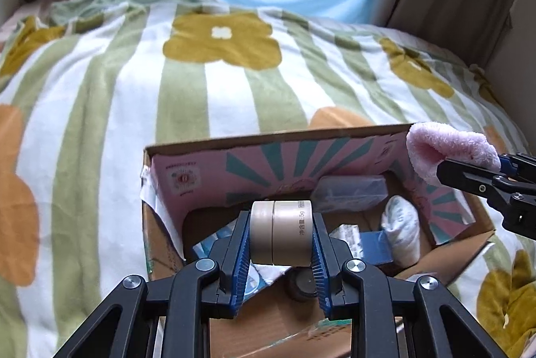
Q1. Looking at this photo's reflection in a mirror, which side of the picture is the open cardboard box located at 185,156 on, right or left?
A) right
B) left
A1. A)

Q2. Is the left half of the image free of the part of the open cardboard box located at 185,156?
A) yes
B) no
A2. B)

